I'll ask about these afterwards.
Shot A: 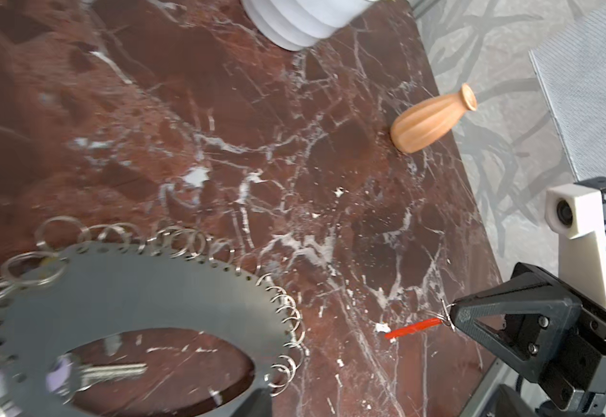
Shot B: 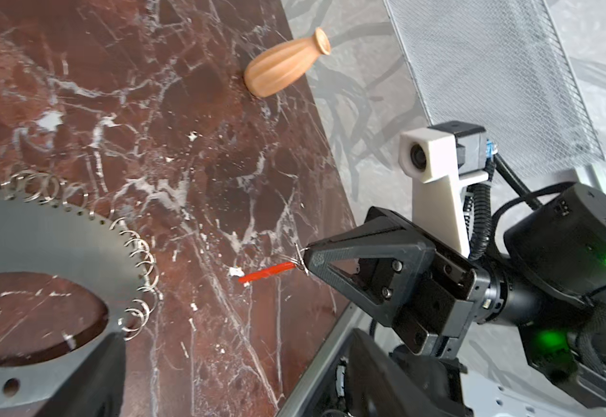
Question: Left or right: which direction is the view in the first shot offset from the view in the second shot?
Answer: left

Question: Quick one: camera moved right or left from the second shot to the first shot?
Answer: left

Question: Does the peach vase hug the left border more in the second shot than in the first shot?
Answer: yes

